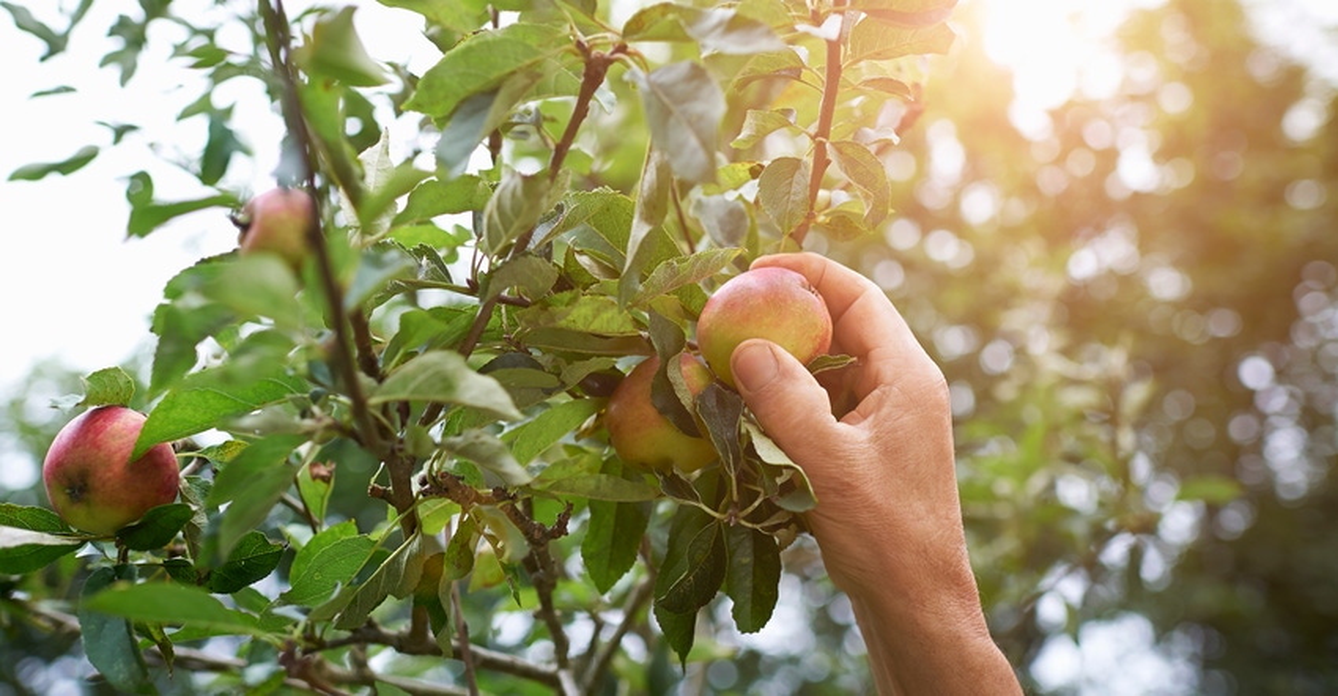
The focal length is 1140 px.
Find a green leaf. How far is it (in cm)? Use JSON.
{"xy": [170, 607], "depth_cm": 43.7}
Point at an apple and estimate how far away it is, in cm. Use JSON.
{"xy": [107, 471], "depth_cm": 57.0}
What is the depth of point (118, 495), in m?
0.575
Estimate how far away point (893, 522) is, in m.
0.653
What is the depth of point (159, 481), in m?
0.590
